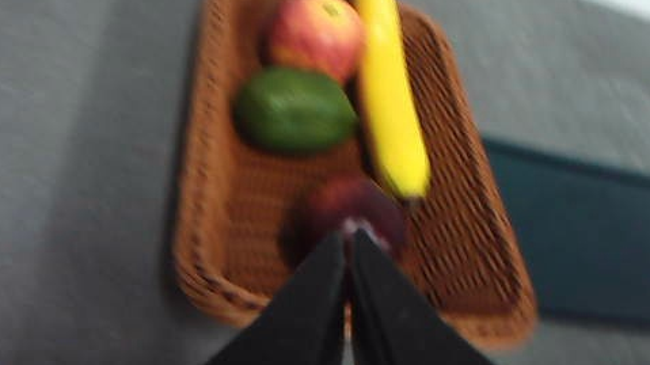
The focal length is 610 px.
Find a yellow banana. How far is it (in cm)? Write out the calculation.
Pixel: (391, 86)
Edge pixels: (359, 75), (406, 65)
Size in pixels = √((406 - 359)² + (75 - 65)²) = 48 px
True size ≈ 3.7 cm
Depth = focal length × true size / size in pixels = 610 × 3.7 / 48 = 47.0 cm
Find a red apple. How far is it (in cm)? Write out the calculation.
Pixel: (315, 33)
Edge pixels: (276, 18), (360, 45)
Size in pixels = √((360 - 276)² + (45 - 18)²) = 88 px
True size ≈ 6.2 cm
Depth = focal length × true size / size in pixels = 610 × 6.2 / 88 = 43.0 cm
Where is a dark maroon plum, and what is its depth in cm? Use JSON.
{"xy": [356, 209], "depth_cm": 33.2}
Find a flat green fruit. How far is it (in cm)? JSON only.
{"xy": [295, 109], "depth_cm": 37.8}
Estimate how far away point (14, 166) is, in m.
0.34
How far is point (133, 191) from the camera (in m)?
0.36
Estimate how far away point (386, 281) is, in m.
0.10
